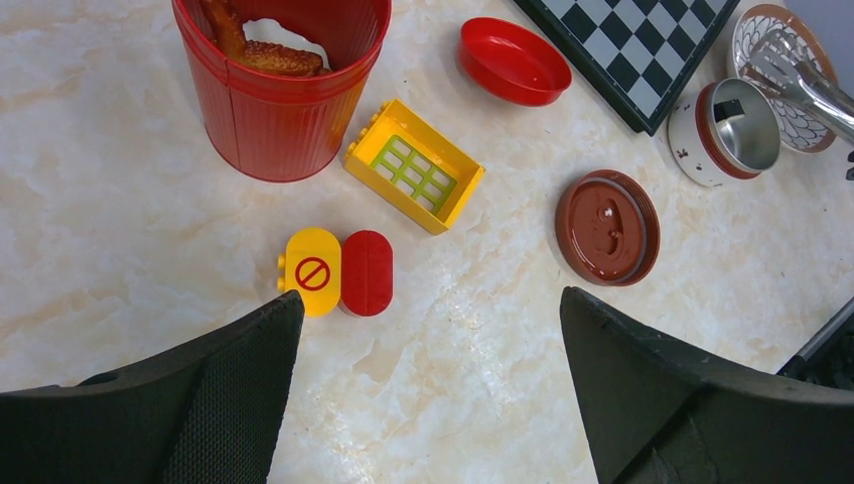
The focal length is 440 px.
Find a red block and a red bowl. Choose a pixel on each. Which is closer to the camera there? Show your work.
Red block: pixel (366, 251), depth: about 32.0 cm
Red bowl: pixel (511, 61), depth: about 42.9 cm
Depths: 32.0 < 42.9
Answer: red block
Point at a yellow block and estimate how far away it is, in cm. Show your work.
Location: (309, 261)
Edge pixels: (309, 228), (309, 316)
Span in the image = 316 - 228 = 88 px
True span: about 6.1 cm
Distance = focal length * true span / span in the image = 440 * 6.1 / 88 = 30.5 cm
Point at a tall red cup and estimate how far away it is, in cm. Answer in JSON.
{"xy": [277, 118], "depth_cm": 23.1}
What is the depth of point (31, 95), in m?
0.290
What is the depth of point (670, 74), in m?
0.494
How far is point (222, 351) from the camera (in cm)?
9.1
